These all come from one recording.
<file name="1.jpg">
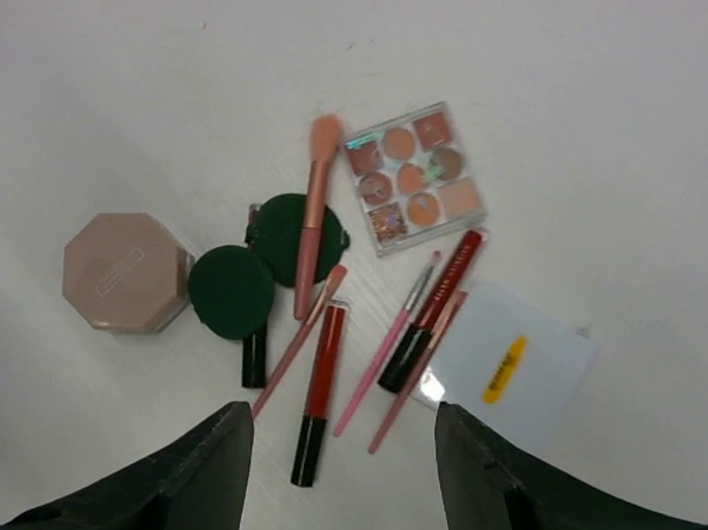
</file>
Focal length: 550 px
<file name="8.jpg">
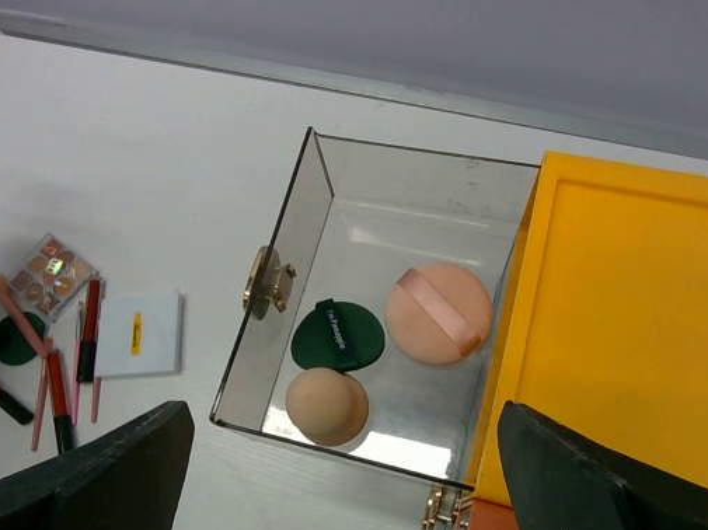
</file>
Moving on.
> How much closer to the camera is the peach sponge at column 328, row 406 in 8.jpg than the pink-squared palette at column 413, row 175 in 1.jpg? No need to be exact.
0.05 m
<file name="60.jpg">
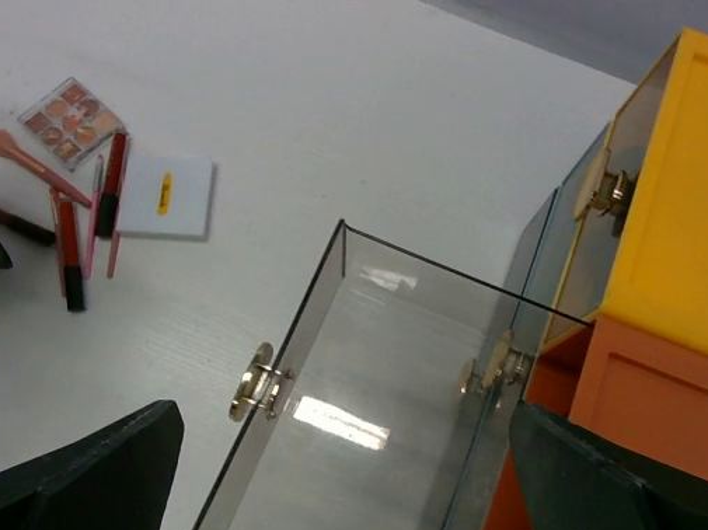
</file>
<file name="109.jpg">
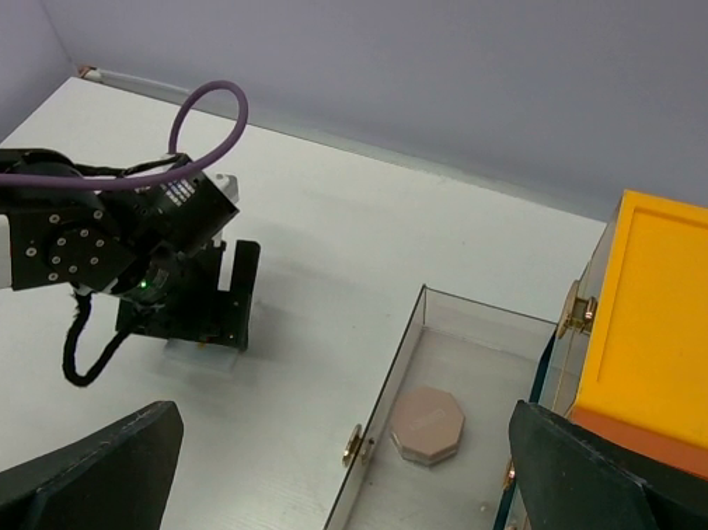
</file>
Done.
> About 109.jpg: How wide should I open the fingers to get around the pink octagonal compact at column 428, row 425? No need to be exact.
0.06 m
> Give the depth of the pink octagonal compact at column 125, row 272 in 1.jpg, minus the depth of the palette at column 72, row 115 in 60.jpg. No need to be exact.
-0.21 m
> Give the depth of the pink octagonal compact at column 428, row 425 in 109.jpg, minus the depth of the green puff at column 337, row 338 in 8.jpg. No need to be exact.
0.19 m
